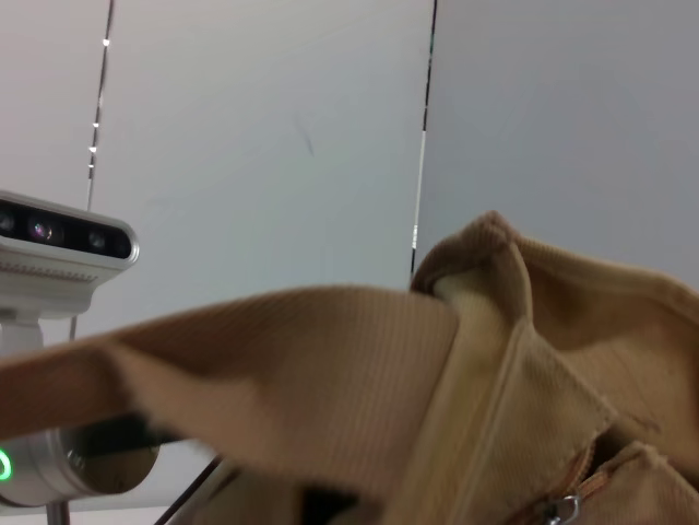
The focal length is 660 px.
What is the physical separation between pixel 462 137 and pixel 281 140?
204mm

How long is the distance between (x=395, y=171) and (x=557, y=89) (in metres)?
0.22

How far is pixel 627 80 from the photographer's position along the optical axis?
0.59 meters

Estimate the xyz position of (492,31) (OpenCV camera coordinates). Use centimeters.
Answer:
(14.9, -25.6, 73.4)

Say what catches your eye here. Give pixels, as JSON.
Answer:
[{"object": "bag", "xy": [546, 362]}, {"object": "strap", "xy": [274, 373]}]

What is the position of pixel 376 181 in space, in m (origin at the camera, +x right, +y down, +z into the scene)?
(0.023, -0.099, 0.788)

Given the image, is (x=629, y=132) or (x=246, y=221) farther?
(x=246, y=221)

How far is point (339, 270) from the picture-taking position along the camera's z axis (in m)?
0.77

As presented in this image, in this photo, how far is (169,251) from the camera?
685 mm

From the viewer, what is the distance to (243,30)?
28.28 inches

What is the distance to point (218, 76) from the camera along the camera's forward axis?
2.318 ft

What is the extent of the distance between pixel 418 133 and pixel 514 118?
6.09 inches

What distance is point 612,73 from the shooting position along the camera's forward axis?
602mm

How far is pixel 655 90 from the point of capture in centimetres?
56.5

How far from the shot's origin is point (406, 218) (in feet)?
2.64

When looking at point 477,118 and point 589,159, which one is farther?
point 477,118

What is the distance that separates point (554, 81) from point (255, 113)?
1.027 feet
